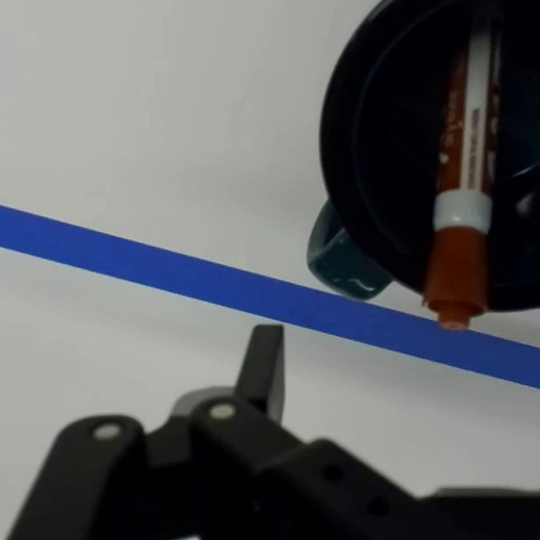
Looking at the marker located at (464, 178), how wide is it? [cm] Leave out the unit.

1.7

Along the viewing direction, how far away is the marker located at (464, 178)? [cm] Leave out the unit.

19.2

